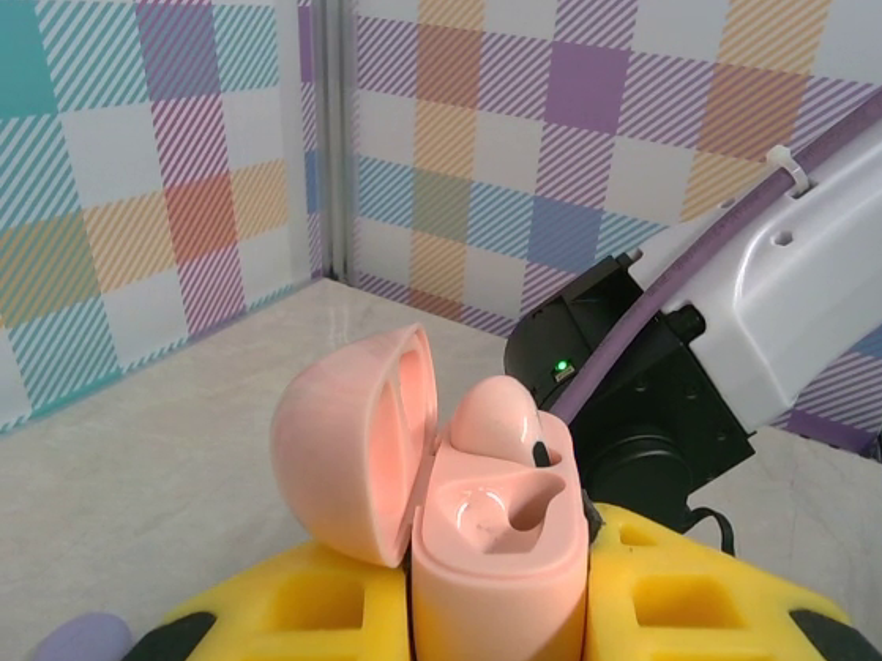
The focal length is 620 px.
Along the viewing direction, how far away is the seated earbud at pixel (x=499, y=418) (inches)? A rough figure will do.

The camera is 3 inches from the seated earbud at pixel (x=499, y=418).

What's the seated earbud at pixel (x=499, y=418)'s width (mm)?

12 millimeters, roughly.

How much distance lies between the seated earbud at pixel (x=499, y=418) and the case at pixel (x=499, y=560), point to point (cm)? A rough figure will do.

It's about 2 centimeters.

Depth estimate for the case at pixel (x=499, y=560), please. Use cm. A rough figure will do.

Close to 7 centimeters.

